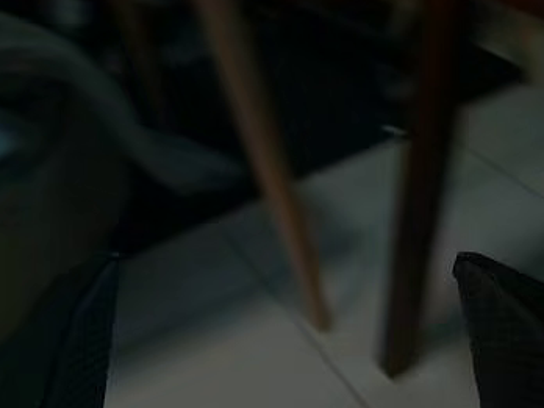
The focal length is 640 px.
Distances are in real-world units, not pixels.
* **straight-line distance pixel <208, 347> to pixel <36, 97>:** 44.4 cm
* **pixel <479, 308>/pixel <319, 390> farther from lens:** Pixel <319, 390>
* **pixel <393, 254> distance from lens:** 77.6 cm
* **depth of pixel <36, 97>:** 84.1 cm
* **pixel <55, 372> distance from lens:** 7.5 cm
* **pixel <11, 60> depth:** 85.1 cm
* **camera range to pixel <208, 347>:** 96.3 cm
